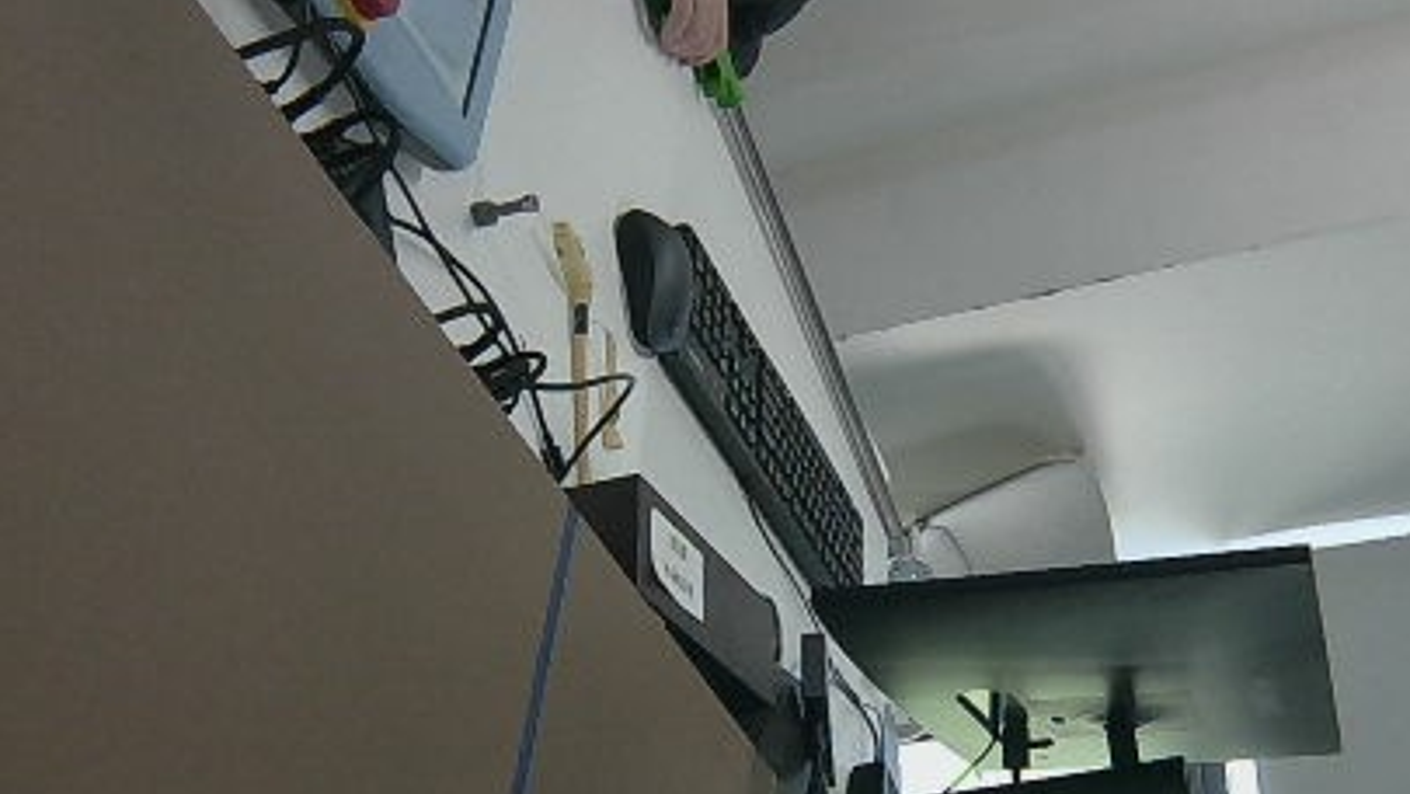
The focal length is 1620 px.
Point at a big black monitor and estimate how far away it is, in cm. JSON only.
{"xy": [1129, 673], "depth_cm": 115.3}
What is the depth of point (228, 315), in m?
0.576
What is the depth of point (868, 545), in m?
1.695
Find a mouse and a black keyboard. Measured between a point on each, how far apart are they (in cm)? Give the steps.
Mouse: pixel (652, 255), depth: about 119.3 cm
Black keyboard: pixel (722, 370), depth: about 131.0 cm
Difference in the image plane: about 8.0 cm
Depth difference = 131.0 - 119.3 = 11.7 cm
Straight-line distance = sqrt(difference in the image plane^2 + depth difference^2) = sqrt(8.0^2 + 11.7^2) = 14.2 cm
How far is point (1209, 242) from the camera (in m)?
2.321
